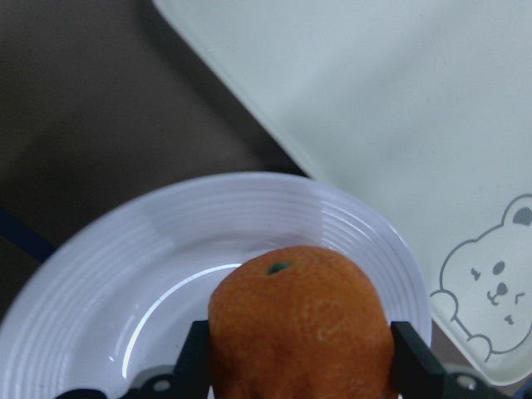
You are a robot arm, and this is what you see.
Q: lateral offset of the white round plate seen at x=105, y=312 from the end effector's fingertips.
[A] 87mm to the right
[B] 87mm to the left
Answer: [B]
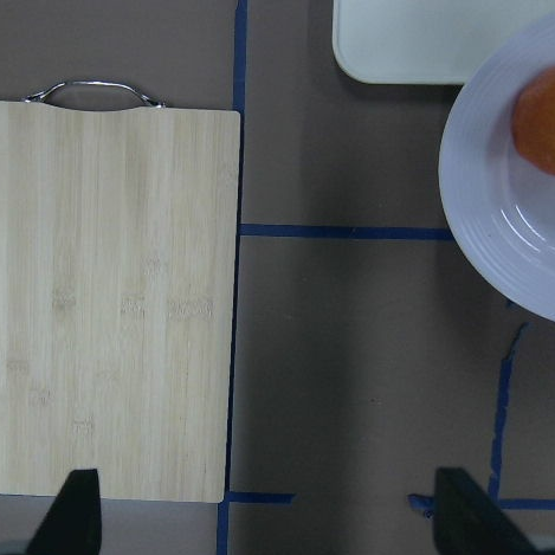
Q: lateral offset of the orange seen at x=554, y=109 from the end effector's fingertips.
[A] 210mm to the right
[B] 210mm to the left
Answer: [A]
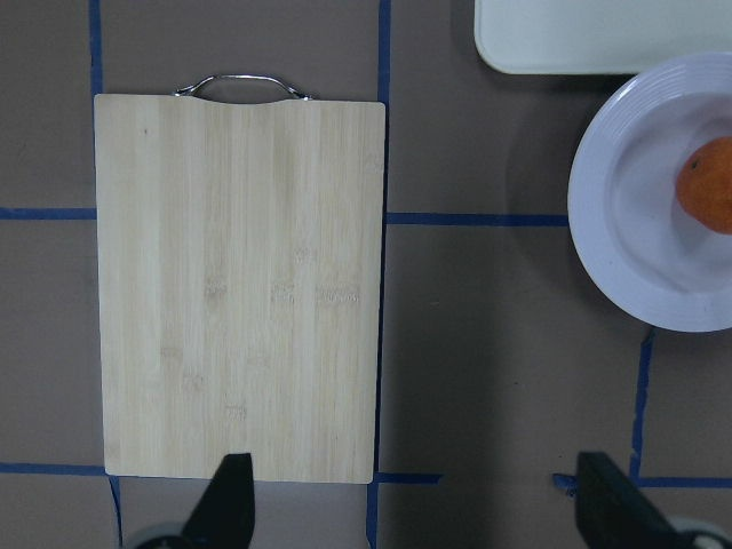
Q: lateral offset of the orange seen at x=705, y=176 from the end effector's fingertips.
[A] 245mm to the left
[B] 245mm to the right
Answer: [B]
